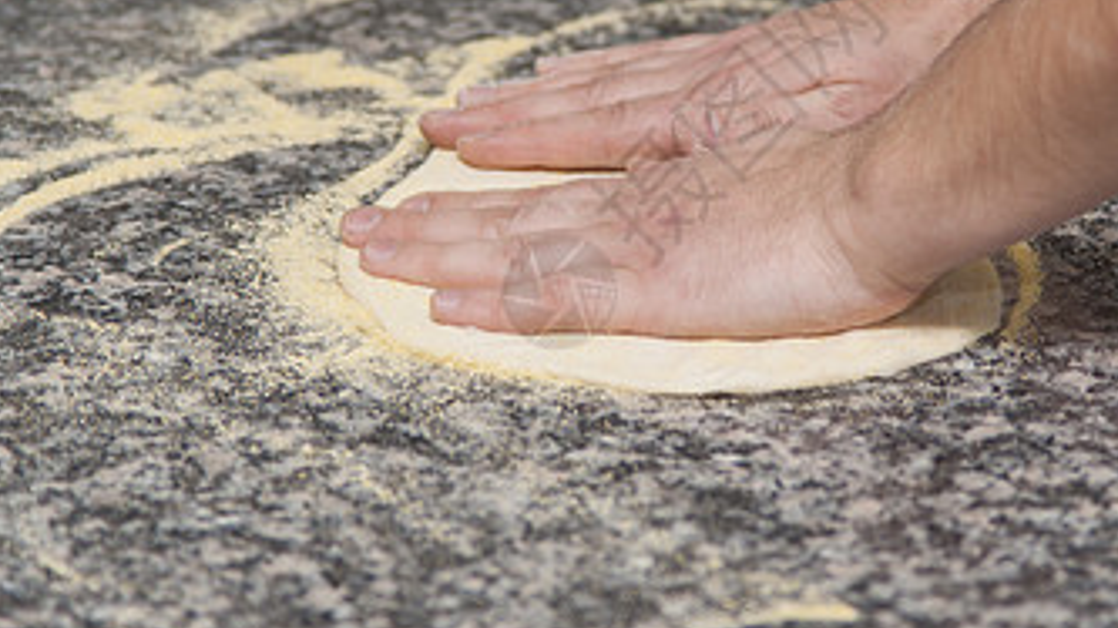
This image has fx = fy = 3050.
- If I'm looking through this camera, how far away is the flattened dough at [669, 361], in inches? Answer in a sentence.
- The flattened dough at [669, 361] has a depth from the camera of 39.7 inches.
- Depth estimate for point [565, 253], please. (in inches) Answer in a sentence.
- Point [565, 253] appears at a camera distance of 41.3 inches.
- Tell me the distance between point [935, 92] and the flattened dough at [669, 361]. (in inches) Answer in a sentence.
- Measured in 3D, the distance from point [935, 92] to the flattened dough at [669, 361] is 4.9 inches.
